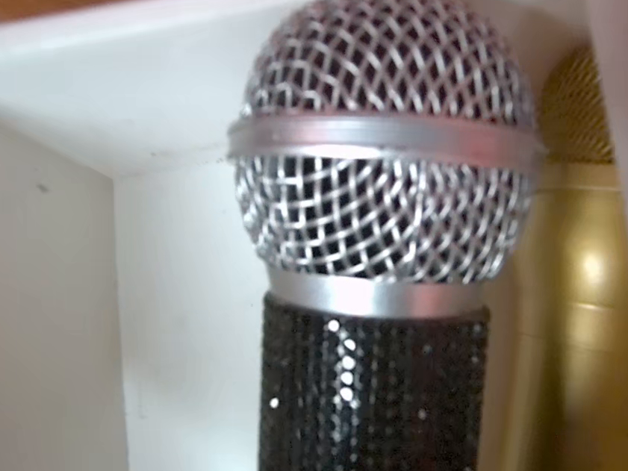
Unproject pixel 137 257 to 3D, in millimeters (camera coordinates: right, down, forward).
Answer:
(-47, 6, 142)

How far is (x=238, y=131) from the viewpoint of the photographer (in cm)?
7.3

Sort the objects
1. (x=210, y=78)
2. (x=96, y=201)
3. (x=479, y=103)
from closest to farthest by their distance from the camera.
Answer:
(x=479, y=103), (x=210, y=78), (x=96, y=201)

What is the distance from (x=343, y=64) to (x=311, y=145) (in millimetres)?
11

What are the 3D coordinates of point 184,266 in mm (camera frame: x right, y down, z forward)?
(-34, 8, 140)

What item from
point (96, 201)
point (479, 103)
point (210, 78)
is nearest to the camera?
point (479, 103)

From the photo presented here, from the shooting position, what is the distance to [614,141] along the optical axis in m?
0.070

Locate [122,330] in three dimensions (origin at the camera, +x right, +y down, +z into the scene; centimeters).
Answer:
(-5.1, 2.4, 14.1)

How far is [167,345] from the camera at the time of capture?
13.9 cm

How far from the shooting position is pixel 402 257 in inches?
2.55

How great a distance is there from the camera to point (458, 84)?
64mm

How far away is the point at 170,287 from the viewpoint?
14.0 cm

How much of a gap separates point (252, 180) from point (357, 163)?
0.054 ft

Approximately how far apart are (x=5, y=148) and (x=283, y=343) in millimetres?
81

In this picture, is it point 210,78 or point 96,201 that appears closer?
point 210,78

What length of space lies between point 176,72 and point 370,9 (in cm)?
4.8

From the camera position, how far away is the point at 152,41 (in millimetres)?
93

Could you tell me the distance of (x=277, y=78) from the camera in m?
0.071

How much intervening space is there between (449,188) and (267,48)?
33 millimetres

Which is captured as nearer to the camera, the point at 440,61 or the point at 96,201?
the point at 440,61

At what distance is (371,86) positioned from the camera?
0.065 meters
